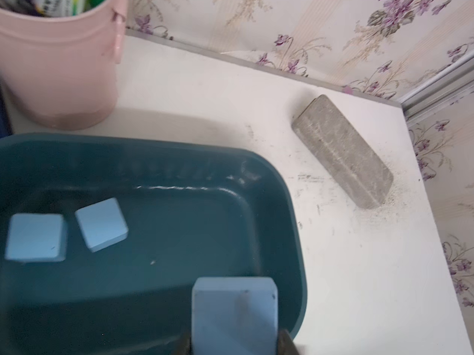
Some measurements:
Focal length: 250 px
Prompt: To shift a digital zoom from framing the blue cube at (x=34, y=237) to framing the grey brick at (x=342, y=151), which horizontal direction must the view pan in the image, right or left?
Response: right

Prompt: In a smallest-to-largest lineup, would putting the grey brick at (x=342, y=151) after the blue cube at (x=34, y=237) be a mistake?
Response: no

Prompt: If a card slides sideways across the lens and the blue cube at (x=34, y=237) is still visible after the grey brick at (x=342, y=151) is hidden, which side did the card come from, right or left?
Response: right

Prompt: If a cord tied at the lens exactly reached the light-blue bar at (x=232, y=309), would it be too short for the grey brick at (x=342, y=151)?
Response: yes

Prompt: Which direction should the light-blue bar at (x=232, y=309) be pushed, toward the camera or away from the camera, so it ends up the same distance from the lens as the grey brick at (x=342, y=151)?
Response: away from the camera

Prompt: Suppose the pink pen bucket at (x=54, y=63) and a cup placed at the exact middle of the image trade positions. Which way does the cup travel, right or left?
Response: left

